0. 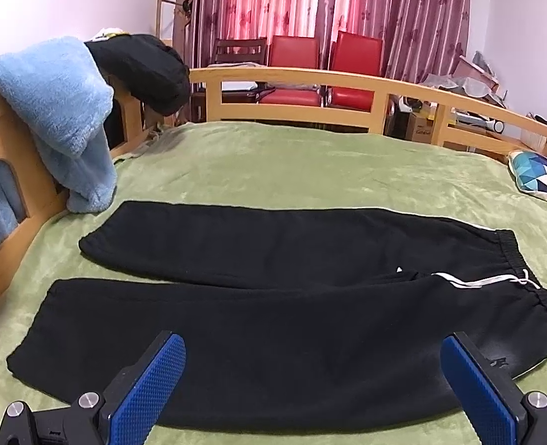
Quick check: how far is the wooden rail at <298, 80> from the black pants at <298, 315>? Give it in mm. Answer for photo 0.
939 mm
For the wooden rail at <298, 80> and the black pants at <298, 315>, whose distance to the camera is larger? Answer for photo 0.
the wooden rail
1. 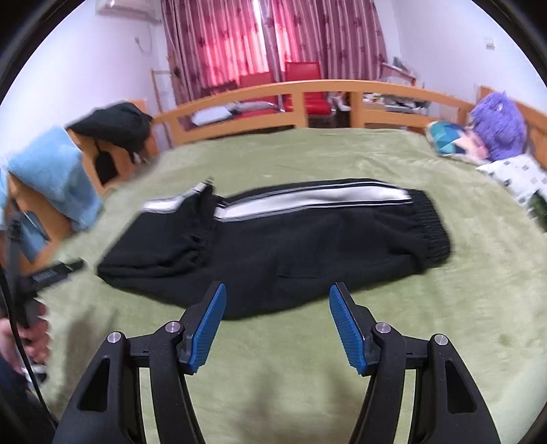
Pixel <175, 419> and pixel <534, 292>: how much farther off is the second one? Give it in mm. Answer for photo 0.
128 mm
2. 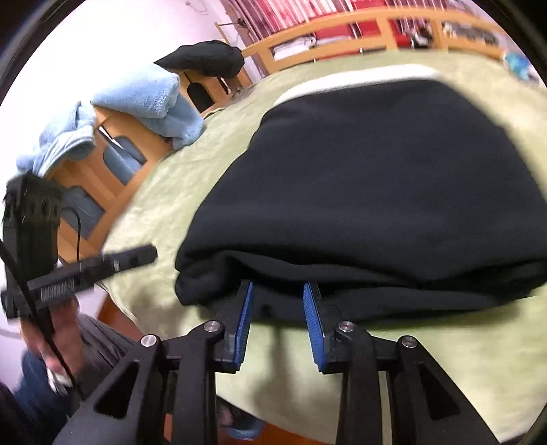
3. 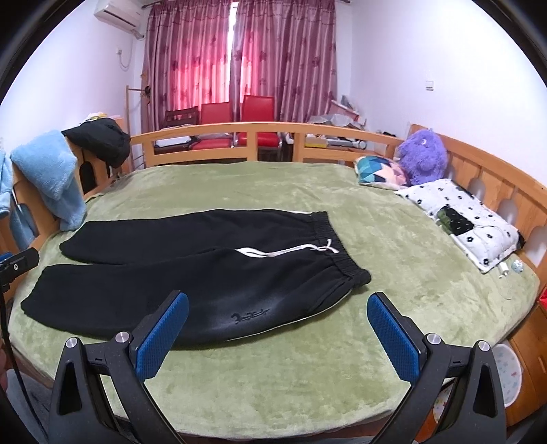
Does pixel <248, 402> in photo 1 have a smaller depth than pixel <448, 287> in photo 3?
yes
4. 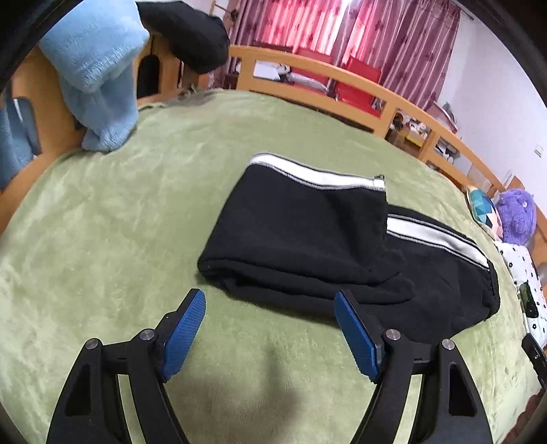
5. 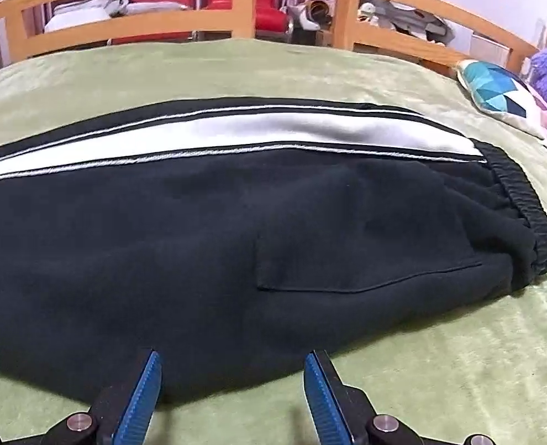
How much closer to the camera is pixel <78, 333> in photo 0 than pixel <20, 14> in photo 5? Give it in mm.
258 mm
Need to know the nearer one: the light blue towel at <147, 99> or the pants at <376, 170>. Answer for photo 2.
the pants
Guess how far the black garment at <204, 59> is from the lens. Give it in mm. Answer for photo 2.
646 mm
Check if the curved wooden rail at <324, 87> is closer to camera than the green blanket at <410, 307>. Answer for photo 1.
no
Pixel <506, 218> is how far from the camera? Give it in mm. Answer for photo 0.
704 mm
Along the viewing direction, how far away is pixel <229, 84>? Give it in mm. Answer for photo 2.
1002 mm
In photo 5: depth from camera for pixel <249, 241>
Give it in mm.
192 mm
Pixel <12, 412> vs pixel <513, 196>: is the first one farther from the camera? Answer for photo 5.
no
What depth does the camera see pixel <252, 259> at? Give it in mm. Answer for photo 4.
208 mm
